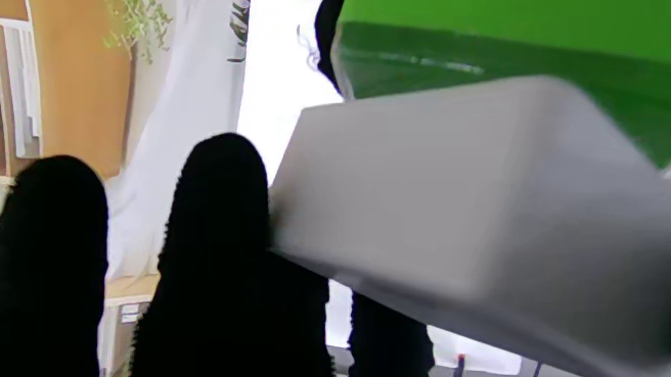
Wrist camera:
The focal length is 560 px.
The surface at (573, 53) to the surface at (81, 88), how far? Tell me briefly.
52.2 cm or so.
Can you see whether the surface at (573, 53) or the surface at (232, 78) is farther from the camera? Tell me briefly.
The surface at (232, 78) is the more distant one.
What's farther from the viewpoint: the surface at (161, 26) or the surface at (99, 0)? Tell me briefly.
The surface at (161, 26) sits farther back.
